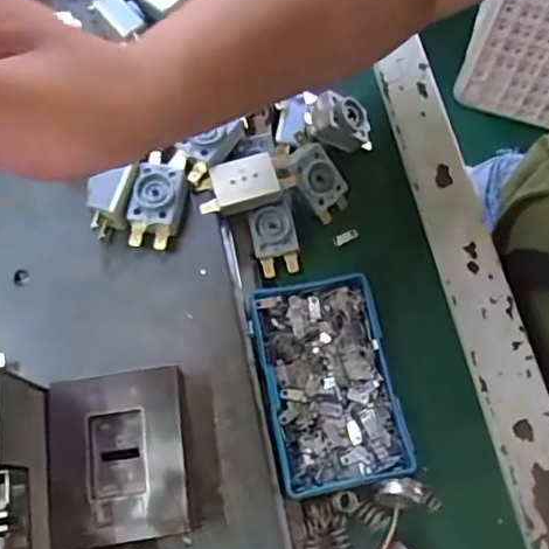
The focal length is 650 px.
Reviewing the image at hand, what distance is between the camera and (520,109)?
120.7 centimetres

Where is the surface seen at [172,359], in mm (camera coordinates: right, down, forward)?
(-56, 47, 362)

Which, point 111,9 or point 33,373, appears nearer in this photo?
point 33,373

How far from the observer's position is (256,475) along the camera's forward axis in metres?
0.345

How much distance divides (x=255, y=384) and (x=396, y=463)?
0.088 meters

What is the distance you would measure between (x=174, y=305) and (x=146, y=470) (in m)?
0.092

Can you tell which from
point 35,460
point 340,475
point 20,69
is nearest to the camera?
point 20,69

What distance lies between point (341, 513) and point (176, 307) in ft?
0.471

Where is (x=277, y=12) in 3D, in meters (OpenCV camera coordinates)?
(0.001, -0.114, 0.276)

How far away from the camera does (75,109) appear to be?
18.3 centimetres

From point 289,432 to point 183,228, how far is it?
0.132 meters

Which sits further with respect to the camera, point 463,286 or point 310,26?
point 463,286

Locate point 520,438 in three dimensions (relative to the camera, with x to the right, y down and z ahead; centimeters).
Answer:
(13.9, 9.2, 37.3)

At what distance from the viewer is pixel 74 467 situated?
324 millimetres

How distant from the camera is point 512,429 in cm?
37.4

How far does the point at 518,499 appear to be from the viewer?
36.3 centimetres

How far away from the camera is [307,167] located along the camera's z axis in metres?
0.397

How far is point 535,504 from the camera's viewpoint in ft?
1.182

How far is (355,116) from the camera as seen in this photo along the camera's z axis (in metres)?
0.419

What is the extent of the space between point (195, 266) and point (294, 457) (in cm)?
12.0

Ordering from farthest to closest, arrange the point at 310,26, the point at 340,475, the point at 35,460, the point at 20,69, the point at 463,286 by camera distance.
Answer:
the point at 463,286
the point at 340,475
the point at 35,460
the point at 310,26
the point at 20,69

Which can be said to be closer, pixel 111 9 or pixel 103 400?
pixel 103 400

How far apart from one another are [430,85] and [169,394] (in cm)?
28.2
